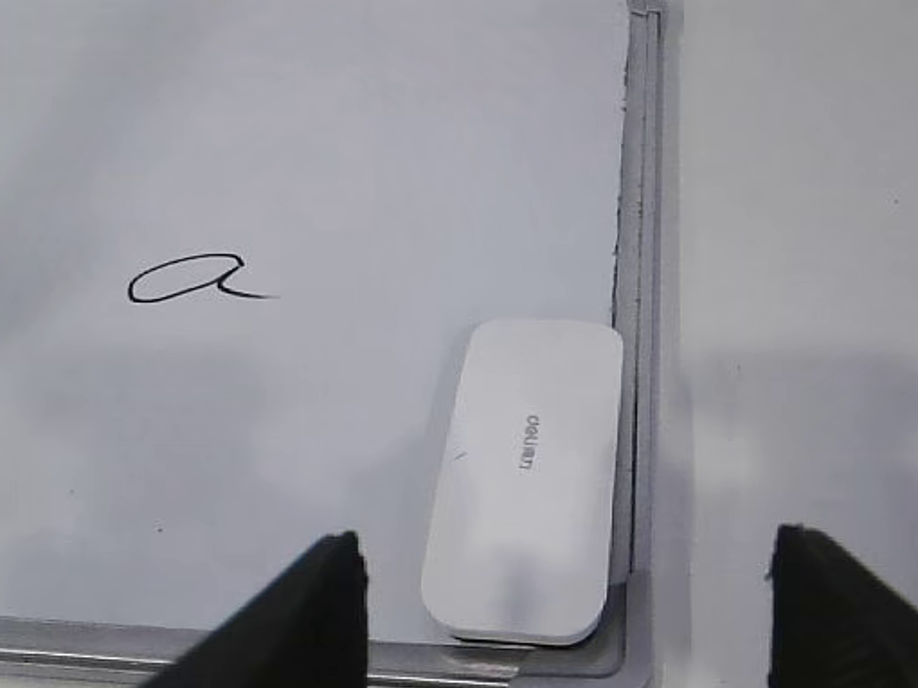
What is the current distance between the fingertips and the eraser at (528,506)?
184mm
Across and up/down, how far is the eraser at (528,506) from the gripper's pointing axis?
10mm left; 86mm down
